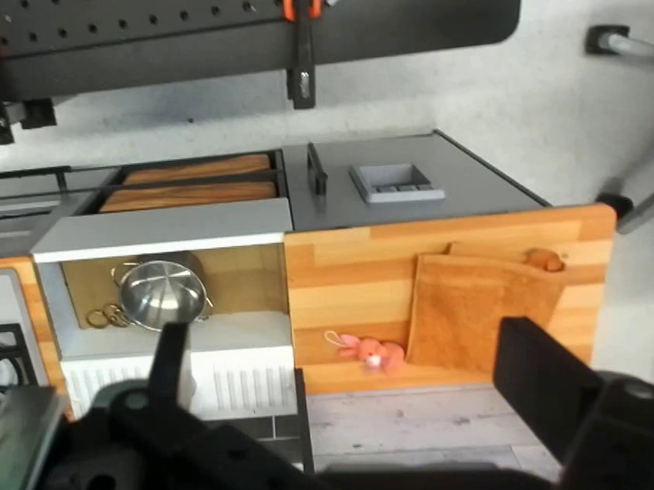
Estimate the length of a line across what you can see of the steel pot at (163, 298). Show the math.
Actual size ≈ 12.4 cm
Opposite edges: (118, 301), (204, 279)
Size in pixels = √((204 - 118)² + (301 - 279)²) = 89 px
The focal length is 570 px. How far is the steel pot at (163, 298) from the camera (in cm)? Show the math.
Distance = focal length · actual size / size in pixels = 570 · 12.4 / 89 = 79.4 cm
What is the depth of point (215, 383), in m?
0.802
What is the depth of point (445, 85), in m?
1.182
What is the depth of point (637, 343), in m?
1.435
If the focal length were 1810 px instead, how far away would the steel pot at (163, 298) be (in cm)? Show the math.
Distance = focal length · actual size / size in pixels = 1810 · 12.4 / 89 = 252.2 cm
